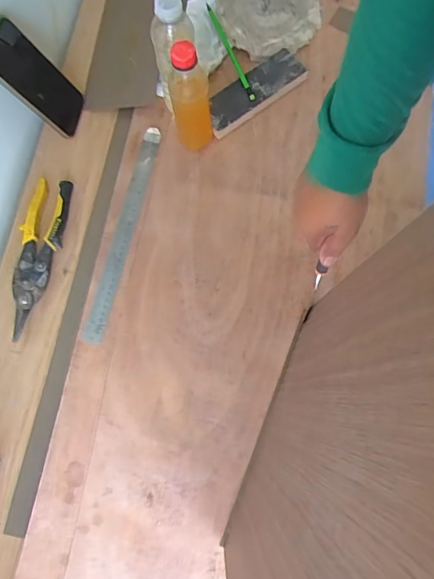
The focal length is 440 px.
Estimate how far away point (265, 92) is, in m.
0.668
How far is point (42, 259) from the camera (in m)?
0.633
